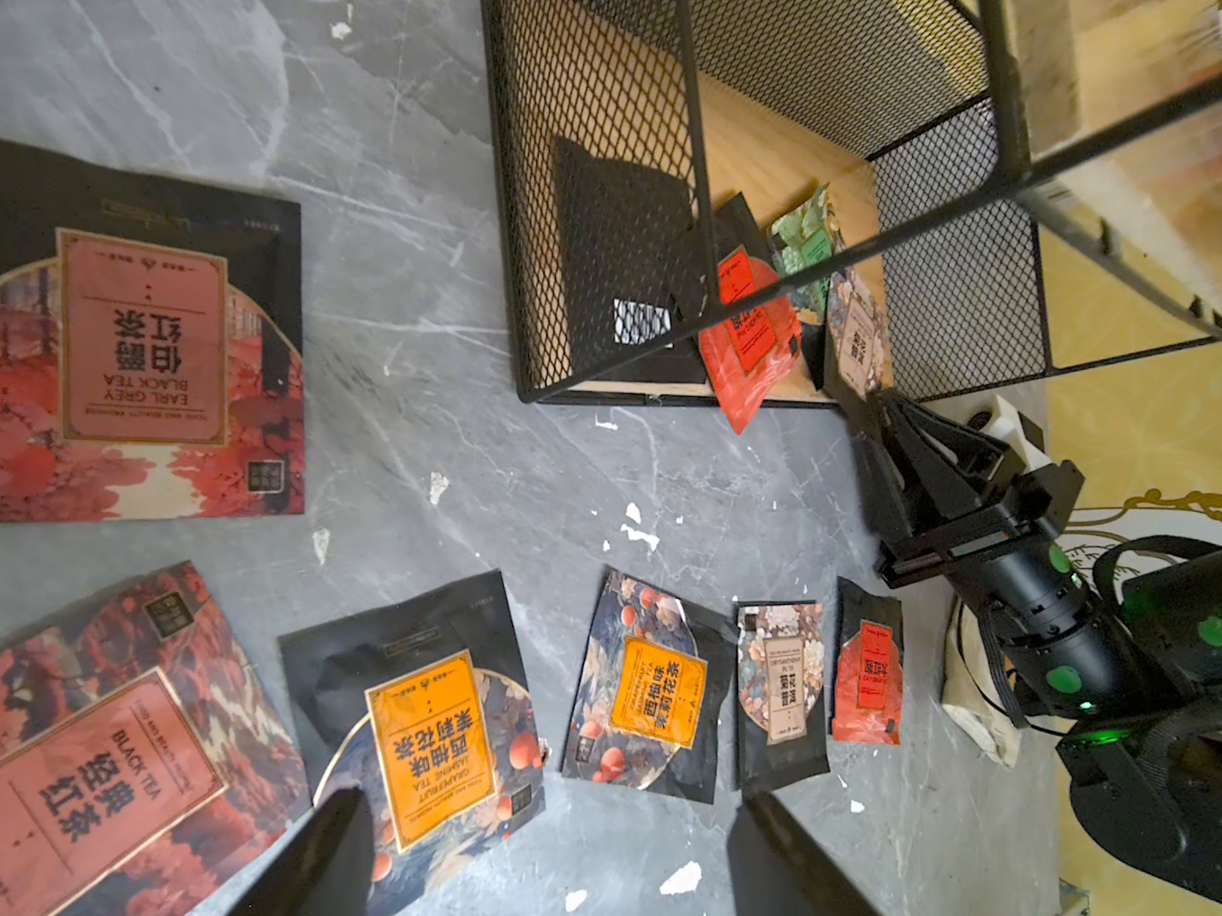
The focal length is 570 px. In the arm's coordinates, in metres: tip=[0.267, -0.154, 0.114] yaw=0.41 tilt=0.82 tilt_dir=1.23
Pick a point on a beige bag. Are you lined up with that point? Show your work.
Beige bag: at (854, 342)
Spot straight below the gripper: (346, 699)
Error right in the image ~ 0.293 m
Error up in the image ~ 0.163 m
Image right, in the arm's axes = (cos(yaw), sin(yaw)) = (cos(0.41), sin(0.41)) = (0.917, 0.399)
Image up, in the arm's axes = (-sin(yaw), cos(yaw)) = (-0.399, 0.917)
Move = error right * image right + error up * image up = 0.293 * (0.917, 0.399) + 0.163 * (-0.399, 0.917) = (0.204, 0.266) m
New position = tip + move = (0.267, -0.154) + (0.204, 0.266) = (0.471, 0.112) m
Length of the move = sqrt(0.204**2 + 0.266**2) = 0.335 m
Lined up (within 0.02 m)? 0.335 >= 0.02, so no
